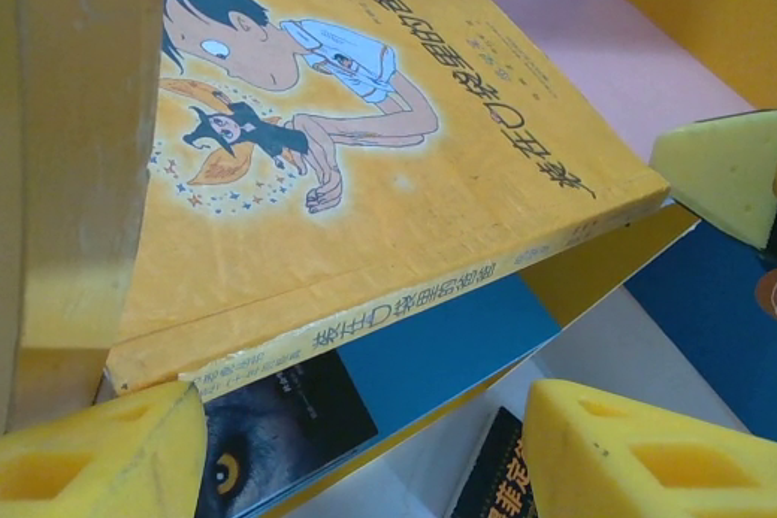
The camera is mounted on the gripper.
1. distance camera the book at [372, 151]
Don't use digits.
Fifteen centimetres.
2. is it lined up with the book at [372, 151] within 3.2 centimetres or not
Yes.
